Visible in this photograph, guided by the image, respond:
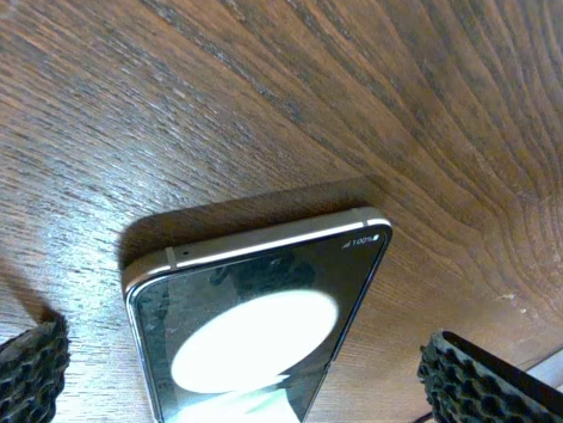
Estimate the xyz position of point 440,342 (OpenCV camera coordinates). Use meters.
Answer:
(0.038, 0.032, 0.096)

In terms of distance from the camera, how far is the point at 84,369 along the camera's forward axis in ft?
0.351

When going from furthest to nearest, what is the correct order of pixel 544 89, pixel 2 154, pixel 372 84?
pixel 544 89 → pixel 372 84 → pixel 2 154

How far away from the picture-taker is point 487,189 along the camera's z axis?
0.131m

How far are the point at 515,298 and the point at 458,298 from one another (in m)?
0.062

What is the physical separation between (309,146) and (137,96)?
0.125 feet

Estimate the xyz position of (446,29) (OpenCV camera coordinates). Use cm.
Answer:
(3.3, -3.7, 8.0)

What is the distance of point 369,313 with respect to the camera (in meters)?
0.160

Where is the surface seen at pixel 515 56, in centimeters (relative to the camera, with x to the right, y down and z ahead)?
(5.4, -3.6, 9.4)

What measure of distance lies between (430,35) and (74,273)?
3.53 inches

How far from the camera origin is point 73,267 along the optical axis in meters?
0.080

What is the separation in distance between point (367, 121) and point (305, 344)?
0.085 metres

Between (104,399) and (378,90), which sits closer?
(378,90)

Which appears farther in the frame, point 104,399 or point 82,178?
point 104,399

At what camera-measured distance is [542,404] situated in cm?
6.6

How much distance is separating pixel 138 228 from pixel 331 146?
0.151ft

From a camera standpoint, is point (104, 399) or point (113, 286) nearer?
point (113, 286)

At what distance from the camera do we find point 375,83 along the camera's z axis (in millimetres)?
82

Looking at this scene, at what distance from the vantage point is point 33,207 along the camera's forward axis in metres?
0.068

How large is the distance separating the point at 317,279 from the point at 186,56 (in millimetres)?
71

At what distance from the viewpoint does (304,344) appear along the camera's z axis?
138 mm

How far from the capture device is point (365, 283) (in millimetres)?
126

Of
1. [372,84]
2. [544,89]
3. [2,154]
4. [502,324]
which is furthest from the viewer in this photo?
[502,324]
